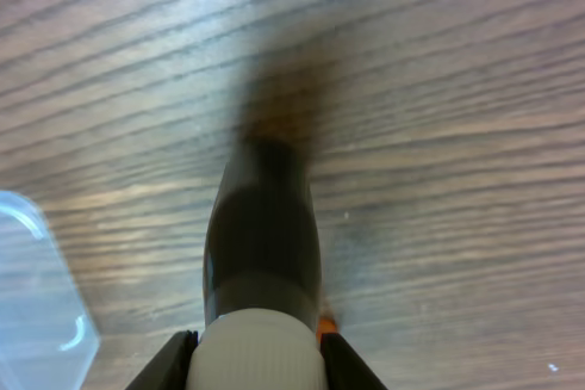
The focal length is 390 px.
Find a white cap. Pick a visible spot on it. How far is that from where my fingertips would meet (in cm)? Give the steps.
Where the fingertips would meet: at (254, 355), depth ≈ 9.5 cm
White cap: at (256, 381), depth ≈ 6.9 cm
Ahead = object depth − fingertip depth = 6.9 − 9.5 = -2.6 cm
Right of the fingertips ≈ 0.0 cm
Down from the fingertips ≈ -0.5 cm
Straight-line distance = √(ahead² + right² + down²) = √((-2.6)² + 0.0² + (-0.5)²) = 2.6 cm
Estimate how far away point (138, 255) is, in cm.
20.5
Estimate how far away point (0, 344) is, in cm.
24.1
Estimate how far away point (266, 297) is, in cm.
9.3
